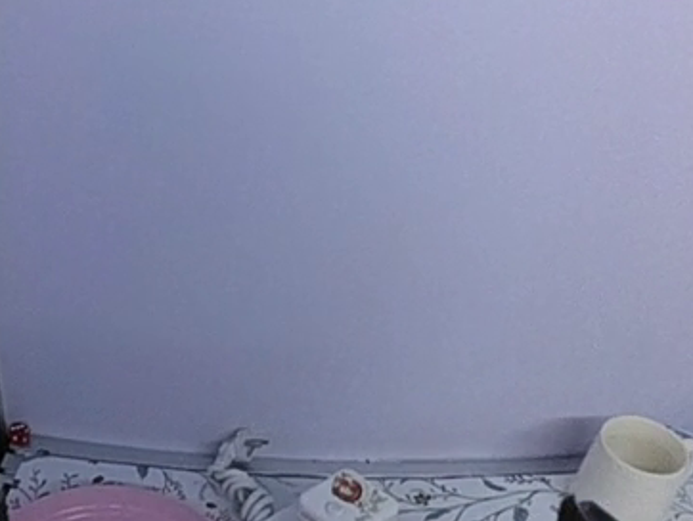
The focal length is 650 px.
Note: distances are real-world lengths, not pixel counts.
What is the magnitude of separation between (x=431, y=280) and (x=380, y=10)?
229 mm

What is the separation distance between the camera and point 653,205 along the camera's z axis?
557mm

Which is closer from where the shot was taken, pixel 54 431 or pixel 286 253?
pixel 286 253

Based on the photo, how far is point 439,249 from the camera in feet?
1.793

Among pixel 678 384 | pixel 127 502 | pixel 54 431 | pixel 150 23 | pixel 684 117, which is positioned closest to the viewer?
pixel 150 23

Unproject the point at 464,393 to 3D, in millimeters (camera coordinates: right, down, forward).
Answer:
(114, 128, 613)

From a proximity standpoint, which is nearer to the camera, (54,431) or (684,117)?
(684,117)

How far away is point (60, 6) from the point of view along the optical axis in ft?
1.390

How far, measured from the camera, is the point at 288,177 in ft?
1.655

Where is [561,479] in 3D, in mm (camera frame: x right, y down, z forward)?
(221, 223, 619)

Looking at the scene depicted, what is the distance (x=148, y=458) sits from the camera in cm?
58.1

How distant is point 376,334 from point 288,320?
7.9cm

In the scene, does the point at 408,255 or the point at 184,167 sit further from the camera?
the point at 408,255

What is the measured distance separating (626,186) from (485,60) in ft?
0.587

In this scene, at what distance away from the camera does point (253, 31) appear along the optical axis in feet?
1.487

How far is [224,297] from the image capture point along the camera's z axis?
54.1cm

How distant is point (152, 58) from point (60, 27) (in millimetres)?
75

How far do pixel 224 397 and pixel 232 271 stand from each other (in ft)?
0.425

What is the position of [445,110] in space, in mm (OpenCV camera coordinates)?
(78, -116, 497)

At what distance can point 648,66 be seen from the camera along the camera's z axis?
50.2cm

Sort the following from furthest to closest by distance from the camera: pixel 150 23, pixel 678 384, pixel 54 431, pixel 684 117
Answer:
pixel 678 384 → pixel 54 431 → pixel 684 117 → pixel 150 23

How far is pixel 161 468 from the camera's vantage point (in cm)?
57.5

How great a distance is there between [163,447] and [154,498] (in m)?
0.113
